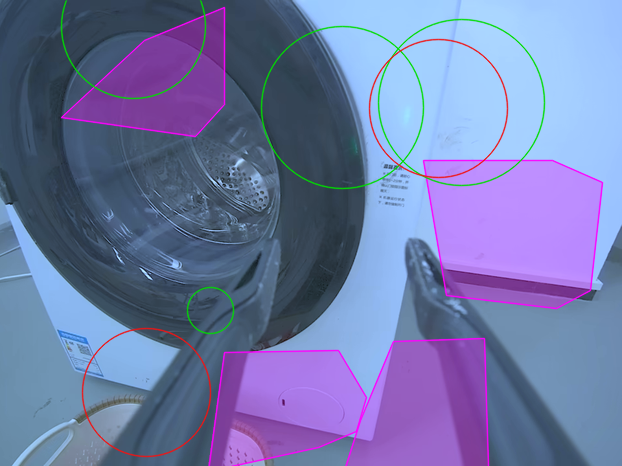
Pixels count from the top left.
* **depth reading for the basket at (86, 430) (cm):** 49
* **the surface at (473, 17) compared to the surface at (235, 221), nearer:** surface at (235, 221)
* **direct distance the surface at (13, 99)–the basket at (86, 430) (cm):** 46
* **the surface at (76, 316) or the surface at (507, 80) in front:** surface at (76, 316)
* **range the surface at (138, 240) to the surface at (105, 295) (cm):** 10
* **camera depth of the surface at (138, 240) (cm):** 48
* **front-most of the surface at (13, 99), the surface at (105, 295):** surface at (13, 99)
